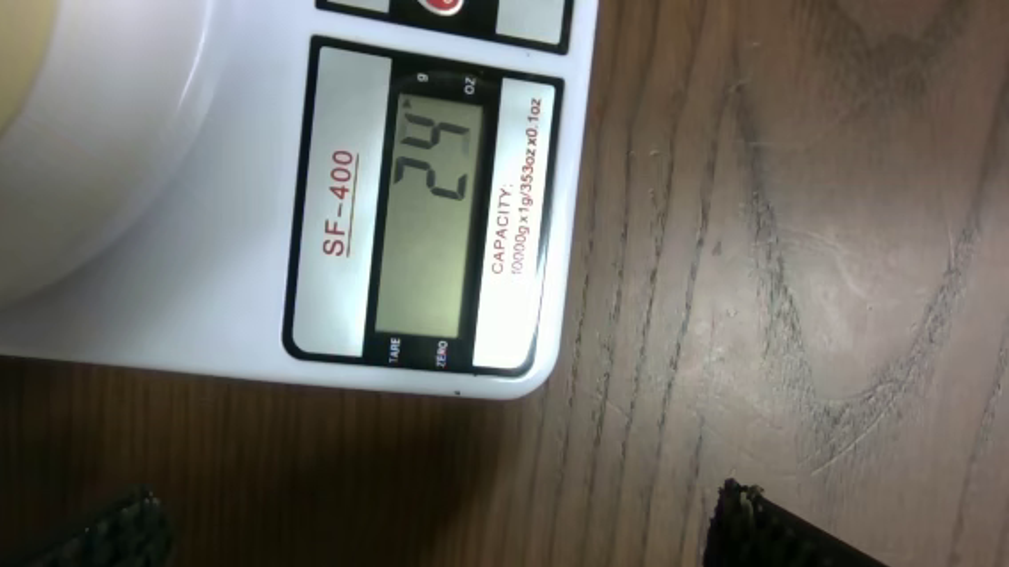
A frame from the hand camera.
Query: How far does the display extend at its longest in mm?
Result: Best guess, 52 mm.
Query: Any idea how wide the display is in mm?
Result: Around 19 mm, I'd say.
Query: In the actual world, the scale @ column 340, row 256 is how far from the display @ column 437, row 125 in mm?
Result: Straight line: 36 mm.
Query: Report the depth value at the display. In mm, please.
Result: The depth is 127 mm.
